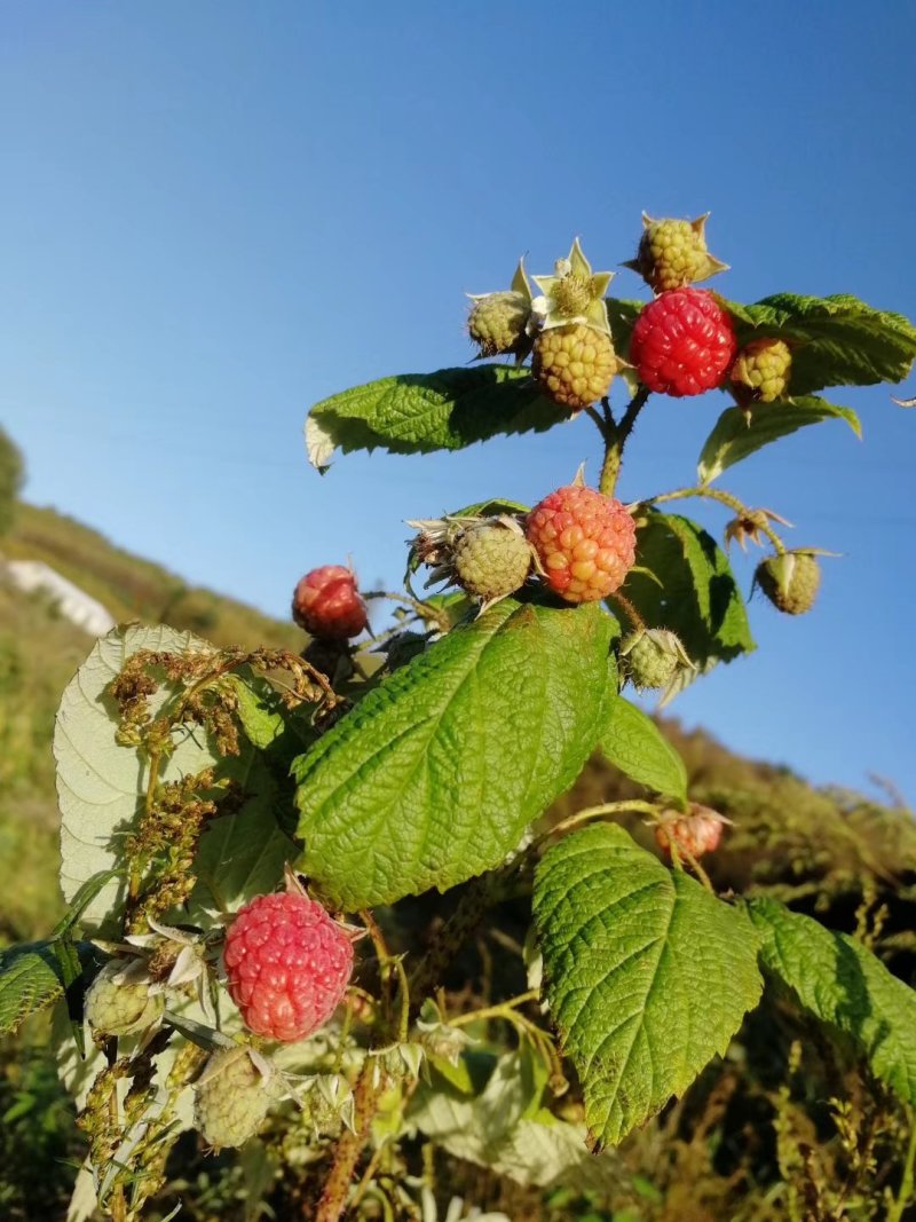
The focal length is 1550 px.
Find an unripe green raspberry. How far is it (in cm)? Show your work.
Pixel: (233, 1097)
Endpoints: (215, 1149), (249, 1049)
Size in the image = sqrt((249 - 215)**2 + (1149 - 1049)**2) = 106 px
Real size ~ 1.5 cm
Distance = focal length * real size / size in the image = 1550 * 1.5 / 106 = 21.9 cm
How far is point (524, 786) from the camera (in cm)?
22.4
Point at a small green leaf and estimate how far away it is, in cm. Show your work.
Pixel: (637, 972)
Endpoints: (607, 824), (661, 1105)
Size in the image = sqrt((661 - 607)**2 + (1105 - 824)**2) = 286 px
Real size ~ 4.3 cm
Distance = focal length * real size / size in the image = 1550 * 4.3 / 286 = 23.3 cm
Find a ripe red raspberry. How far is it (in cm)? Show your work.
Pixel: (286, 966)
Endpoints: (282, 895), (290, 1042)
Size in the image = sqrt((290 - 282)**2 + (1042 - 895)**2) = 147 px
Real size ~ 2.1 cm
Distance = focal length * real size / size in the image = 1550 * 2.1 / 147 = 22.1 cm
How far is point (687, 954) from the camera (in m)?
0.232
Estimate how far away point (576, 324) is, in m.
0.258
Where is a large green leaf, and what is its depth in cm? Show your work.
Pixel: (453, 753)
Endpoints: (316, 880), (607, 616)
Size in the image = sqrt((607 - 316)**2 + (880 - 616)**2) = 393 px
Real size ~ 5.7 cm
Distance = focal length * real size / size in the image = 1550 * 5.7 / 393 = 22.5 cm
